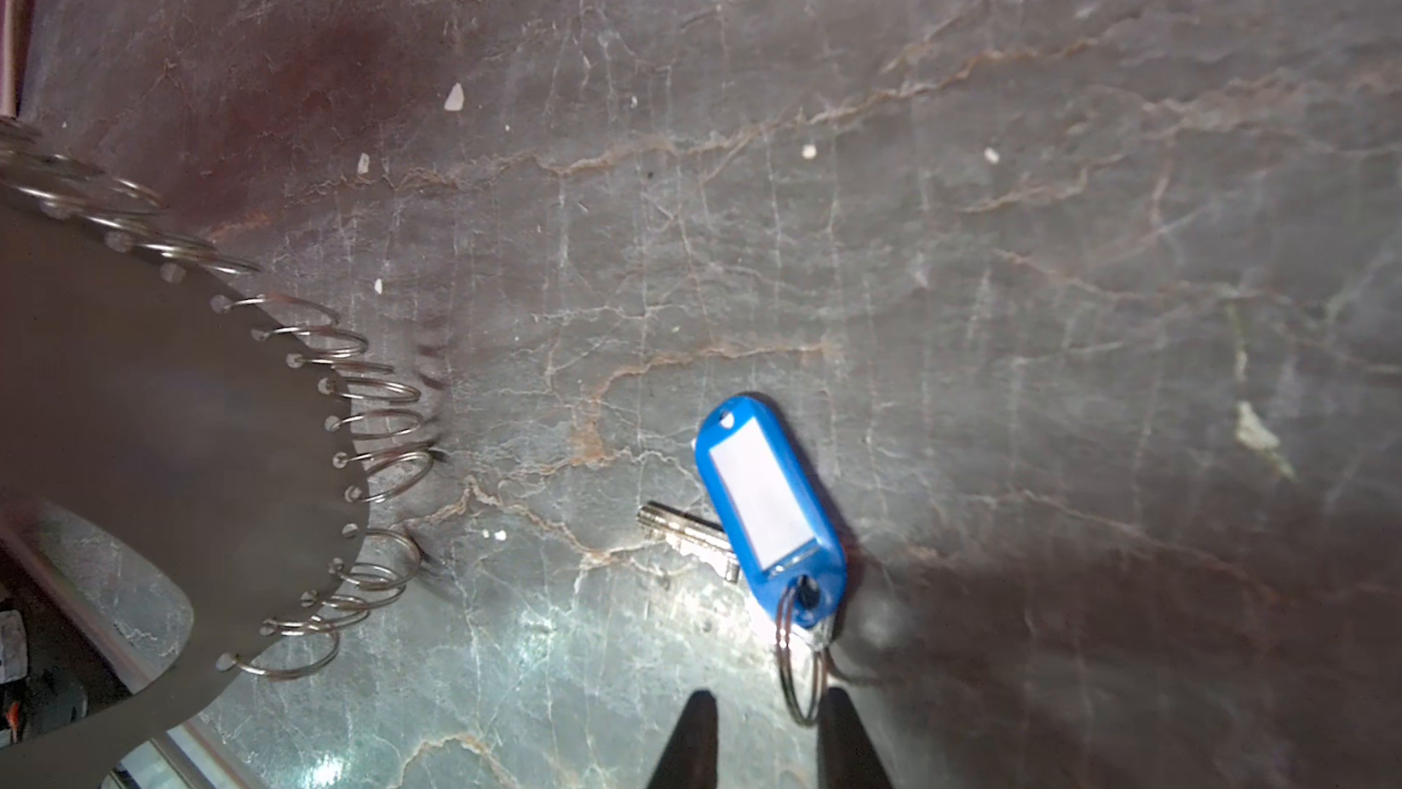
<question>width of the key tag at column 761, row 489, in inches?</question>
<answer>0.9</answer>
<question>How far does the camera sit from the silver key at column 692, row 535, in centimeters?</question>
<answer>13.5</answer>
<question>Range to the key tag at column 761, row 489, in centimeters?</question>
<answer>12.3</answer>
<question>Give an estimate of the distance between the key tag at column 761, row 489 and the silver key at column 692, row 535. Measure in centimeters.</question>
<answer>2.4</answer>
